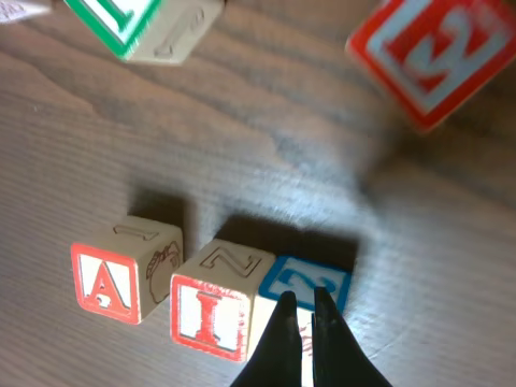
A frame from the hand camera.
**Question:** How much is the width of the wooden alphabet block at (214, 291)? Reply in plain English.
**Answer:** My estimate is 3.0 centimeters.

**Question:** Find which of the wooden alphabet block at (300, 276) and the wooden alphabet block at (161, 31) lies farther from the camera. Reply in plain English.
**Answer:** The wooden alphabet block at (300, 276), it's more distant.

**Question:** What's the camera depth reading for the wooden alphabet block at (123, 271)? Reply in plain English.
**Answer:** Close to 12.6 centimeters.

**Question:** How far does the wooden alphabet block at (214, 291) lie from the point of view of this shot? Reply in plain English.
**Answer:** That's 11.7 centimeters.

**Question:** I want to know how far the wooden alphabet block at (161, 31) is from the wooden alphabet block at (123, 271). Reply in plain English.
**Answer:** Straight line: 8.3 centimeters.

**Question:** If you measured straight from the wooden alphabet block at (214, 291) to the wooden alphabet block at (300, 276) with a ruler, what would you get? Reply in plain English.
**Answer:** Best guess: 3.1 centimeters.

